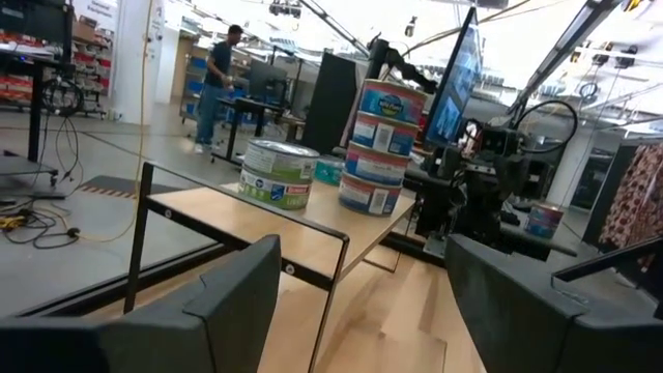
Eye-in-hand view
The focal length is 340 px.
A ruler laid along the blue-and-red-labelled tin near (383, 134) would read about 0.075 meters.
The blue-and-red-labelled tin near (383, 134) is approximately 0.040 meters in width.
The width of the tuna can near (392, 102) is 0.039 meters.
